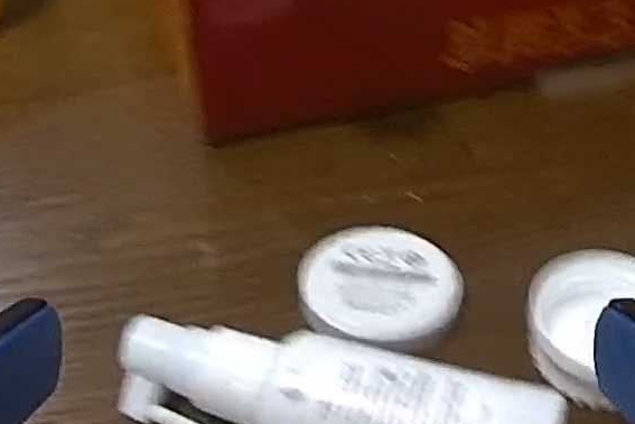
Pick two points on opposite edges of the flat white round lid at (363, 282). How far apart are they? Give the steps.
Actual span ~ 4.3 cm
Opposite edges: (298, 268), (461, 303)
Apparent span = sqrt((461 - 298)**2 + (303 - 268)**2) = 167 px
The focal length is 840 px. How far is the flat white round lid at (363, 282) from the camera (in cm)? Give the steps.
Distance from the camera = focal length * actual span / apparent span = 840 * 4.3 / 167 = 21.6 cm
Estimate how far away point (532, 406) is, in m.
0.157
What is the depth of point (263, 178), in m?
0.268
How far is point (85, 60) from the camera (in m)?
0.334
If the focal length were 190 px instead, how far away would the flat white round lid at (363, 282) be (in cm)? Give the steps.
Distance from the camera = focal length * actual span / apparent span = 190 * 4.3 / 167 = 4.9 cm
